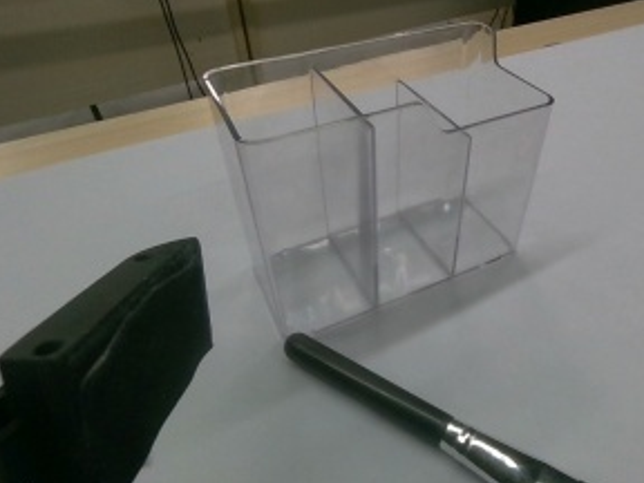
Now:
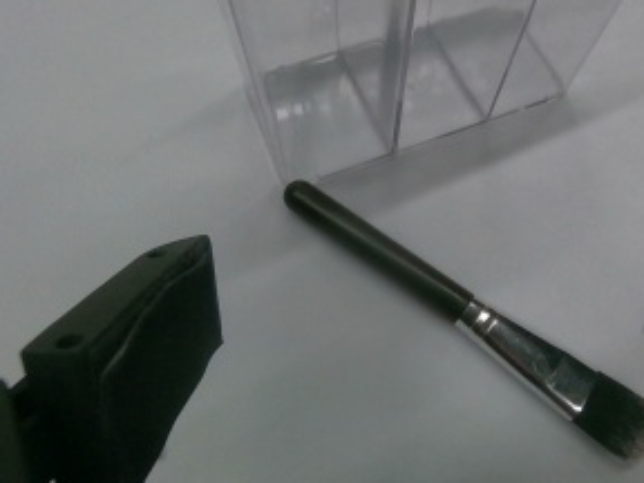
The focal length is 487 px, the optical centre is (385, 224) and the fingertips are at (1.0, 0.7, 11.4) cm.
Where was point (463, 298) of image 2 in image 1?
[443, 421]
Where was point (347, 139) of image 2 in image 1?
[337, 299]
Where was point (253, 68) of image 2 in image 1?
[264, 251]
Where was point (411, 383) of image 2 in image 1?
out of view
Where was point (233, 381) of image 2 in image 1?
out of view
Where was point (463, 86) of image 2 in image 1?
[430, 251]
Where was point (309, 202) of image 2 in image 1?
[305, 350]
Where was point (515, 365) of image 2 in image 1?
[500, 480]
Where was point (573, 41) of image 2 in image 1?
[507, 207]
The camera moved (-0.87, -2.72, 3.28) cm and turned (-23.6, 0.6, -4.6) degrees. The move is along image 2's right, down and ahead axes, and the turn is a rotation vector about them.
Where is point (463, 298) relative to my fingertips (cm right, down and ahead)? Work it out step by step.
In image 1: (443, 421)
Lens distortion: small
Corrected for the turn = (443, 421) rotated by (23.6, -0.6, 4.6) degrees = (427, 214)
Disparity in y = 214 - 298 = -84 px
Pixels from centre = 214 - 224 = -10 px
Depth = (focal length × move down - pixels from centre × move ahead) / disparity = (487 × (-2.72) - (-10) × 3.28) / (-84) = (-1324.64 - (-32.8)) / (-84) = -1291.84 / (-84) = 15.4 cm
Right of the camera = (x - centre x) × depth / focal length = (463 - 385) × 15.4 / 487 = 2.5 cm
Down from the camera = (y - centre y) × depth / focal length = (298 - 224) × 15.4 / 487 = 2.3 cm
Offset = (right, down, depth) - fingertips = (2.5, 2.3, 15.4) - (1.0, 0.7, 11.4) = (1.5, 1.6, 4.0) cm
Between the fingers? no
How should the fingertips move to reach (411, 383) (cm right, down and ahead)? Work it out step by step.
In image 1: out of view, so can't triangulate
Estimated depth ≈ 15.5 cm
Right of the camera = (x - centre x) × depth / focal length = (411 - 385) × 15.5 / 487 = 0.8 cm
Down from the camera = (y - centre y) × depth / focal length = (383 - 224) × 15.5 / 487 = 5.1 cm
Offset = (right, down, depth) - fingertips = (0.8, 5.1, 15.5) - (1.0, 0.7, 11.4) = (-0.2, 4.4, 4.1) cm
Between the fingers? no
